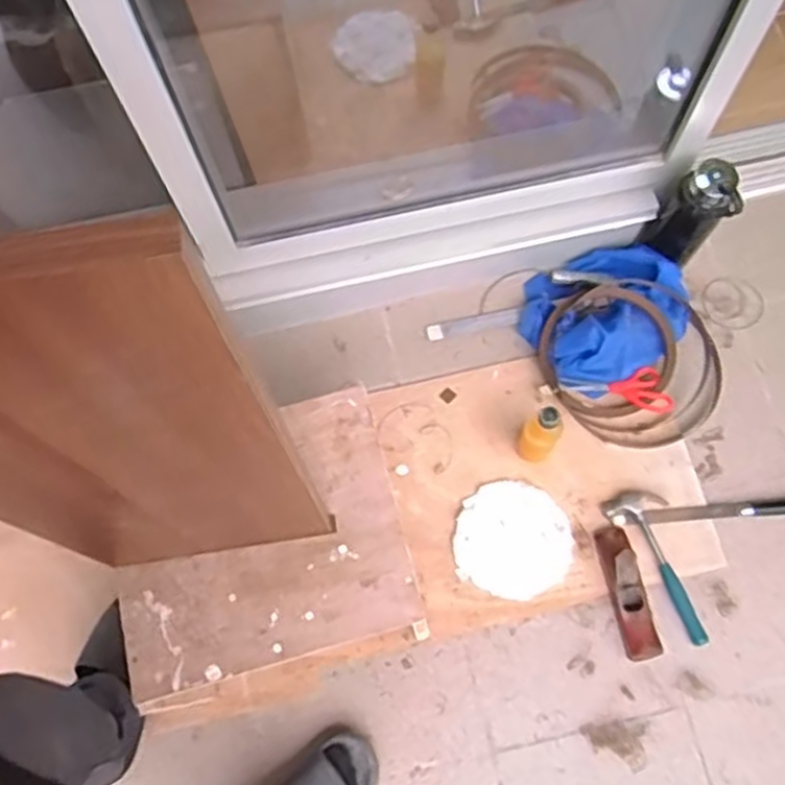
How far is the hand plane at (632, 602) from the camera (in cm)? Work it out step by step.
Endpoints: (608, 525), (647, 660)
Real size ≈ 21.9 cm
Apparent size = √((647 − 608)² + (660 − 525)²) = 141 px
Focal length ≈ 780 px
Depth = focal length × real size / apparent size = 780 × 21.9 / 141 = 121.1 cm
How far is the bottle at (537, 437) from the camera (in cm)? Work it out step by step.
Endpoints: (555, 407), (523, 459)
Real size ≈ 9.5 cm
Apparent size = √((555 − 523)² + (459 − 407)²) = 61 px
Depth = focal length × real size / apparent size = 780 × 9.5 / 61 = 121.5 cm
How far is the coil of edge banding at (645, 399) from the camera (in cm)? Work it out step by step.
Endpoints: (536, 362), (721, 362)
Real size ≈ 31.1 cm
Apparent size = 721 − 536 = 185 px
Depth = focal length × real size / apparent size = 780 × 31.1 / 185 = 131.1 cm
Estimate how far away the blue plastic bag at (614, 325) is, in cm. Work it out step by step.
Endpoints: (518, 316), (690, 316)
Real size ≈ 29.4 cm
Apparent size = 690 − 518 = 172 px
Depth = focal length × real size / apparent size = 780 × 29.4 / 172 = 133.3 cm
